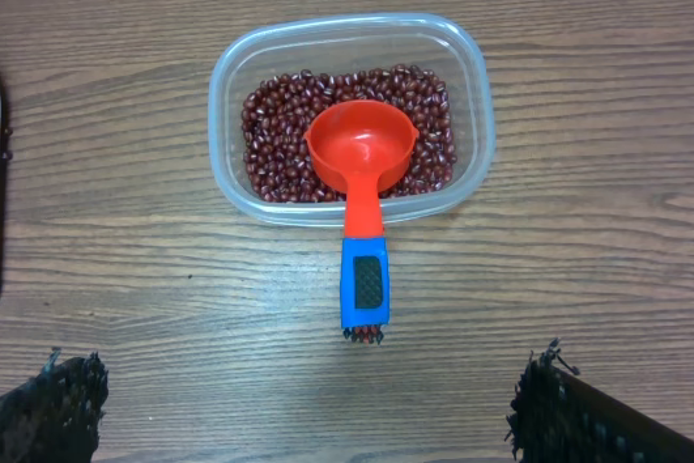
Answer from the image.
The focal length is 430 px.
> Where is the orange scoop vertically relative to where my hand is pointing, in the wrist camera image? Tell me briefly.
It's 0.8 cm up.
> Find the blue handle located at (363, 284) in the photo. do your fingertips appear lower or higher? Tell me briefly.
The fingertips are lower in the photo.
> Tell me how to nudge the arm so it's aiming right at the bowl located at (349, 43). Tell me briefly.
It needs 1.9 cm right and 6.5 cm up.
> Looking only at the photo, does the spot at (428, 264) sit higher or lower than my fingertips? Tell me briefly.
The spot at (428, 264) is higher in the photo.
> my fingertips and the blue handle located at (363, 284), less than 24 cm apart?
Yes.
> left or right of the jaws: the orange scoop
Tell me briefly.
Hmm, right.
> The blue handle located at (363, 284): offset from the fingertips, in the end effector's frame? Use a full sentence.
It's 2.2 cm right, 3.7 cm down and 9.9 cm forward in the gripper's frame.
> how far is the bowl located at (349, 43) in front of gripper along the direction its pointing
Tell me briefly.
It's 20.5 cm.
